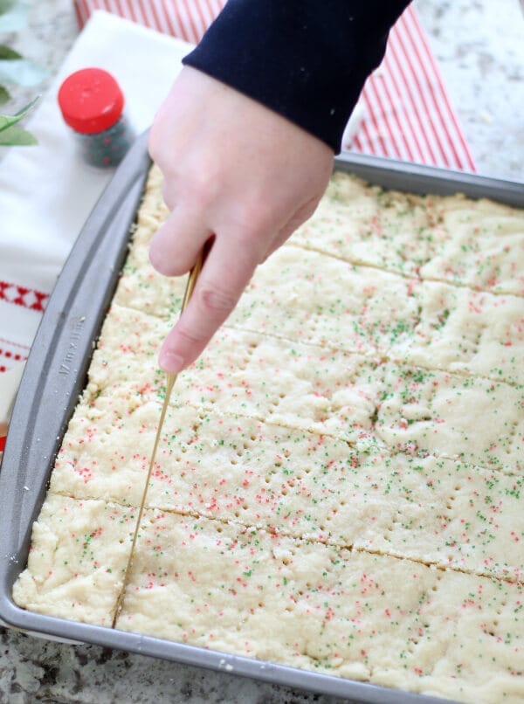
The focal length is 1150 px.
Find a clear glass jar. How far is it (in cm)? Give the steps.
Pixel: (96, 116)
Edge pixels: (80, 70), (113, 165)
Span in pixels = sqrt((113 - 80)^2 + (165 - 70)^2) = 101 px
Physical span ≈ 6.3 cm
Depth = focal length * physical span / span in pixels = 1150 * 6.3 / 101 = 71.7 cm
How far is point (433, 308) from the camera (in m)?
0.688
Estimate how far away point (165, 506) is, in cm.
61.7
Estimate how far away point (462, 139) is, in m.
0.797
